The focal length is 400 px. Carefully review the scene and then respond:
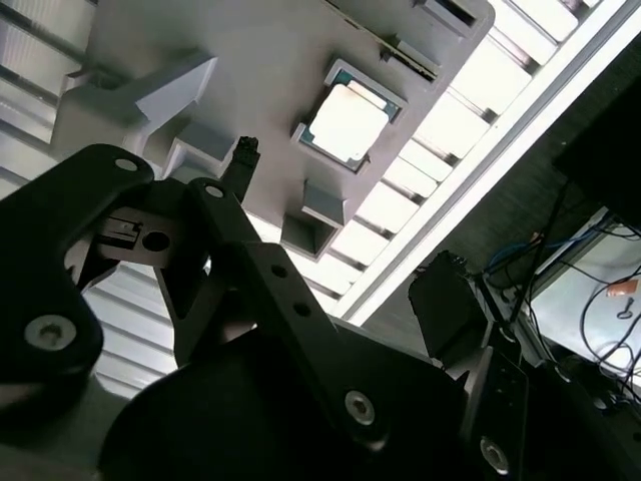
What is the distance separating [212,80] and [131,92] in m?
0.12

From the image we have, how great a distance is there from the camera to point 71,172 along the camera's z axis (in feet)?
0.28

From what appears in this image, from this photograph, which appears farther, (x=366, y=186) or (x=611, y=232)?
(x=611, y=232)

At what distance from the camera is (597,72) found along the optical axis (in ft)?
0.87

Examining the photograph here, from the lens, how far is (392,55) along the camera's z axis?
23.6 cm

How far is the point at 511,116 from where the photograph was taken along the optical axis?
0.28 meters

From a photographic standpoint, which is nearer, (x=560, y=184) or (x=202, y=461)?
(x=202, y=461)

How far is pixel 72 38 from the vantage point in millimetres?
261

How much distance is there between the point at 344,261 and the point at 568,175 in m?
1.06

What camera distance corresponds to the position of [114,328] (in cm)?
40.3

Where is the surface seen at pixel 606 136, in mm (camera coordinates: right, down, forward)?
(782, -277, 1067)

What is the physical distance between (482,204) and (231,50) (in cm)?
116.4

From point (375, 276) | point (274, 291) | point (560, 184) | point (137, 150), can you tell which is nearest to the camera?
point (274, 291)

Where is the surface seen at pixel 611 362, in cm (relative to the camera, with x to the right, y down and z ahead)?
(108.3, 45.7, 145.3)

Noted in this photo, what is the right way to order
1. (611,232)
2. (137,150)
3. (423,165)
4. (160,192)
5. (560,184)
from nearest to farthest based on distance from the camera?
(160,192), (137,150), (423,165), (611,232), (560,184)

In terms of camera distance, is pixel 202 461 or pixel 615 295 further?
pixel 615 295

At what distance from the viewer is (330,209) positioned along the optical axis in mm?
289

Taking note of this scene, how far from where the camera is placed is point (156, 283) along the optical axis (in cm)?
37.1

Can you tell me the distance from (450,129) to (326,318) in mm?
250

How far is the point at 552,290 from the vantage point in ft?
4.15

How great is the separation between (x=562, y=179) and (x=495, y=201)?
0.668ft

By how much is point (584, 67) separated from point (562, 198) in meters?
1.12

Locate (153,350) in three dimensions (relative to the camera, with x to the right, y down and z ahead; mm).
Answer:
(-175, 118, 419)
